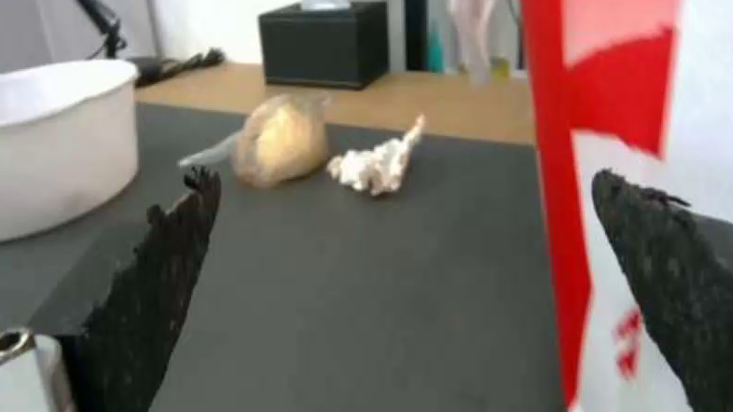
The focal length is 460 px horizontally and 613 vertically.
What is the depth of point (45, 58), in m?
1.270
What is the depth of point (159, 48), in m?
1.155
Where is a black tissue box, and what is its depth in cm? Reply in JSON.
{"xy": [338, 47], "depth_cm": 75.6}
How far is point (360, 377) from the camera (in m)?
0.281
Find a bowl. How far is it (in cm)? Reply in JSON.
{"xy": [30, 147], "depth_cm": 41.0}
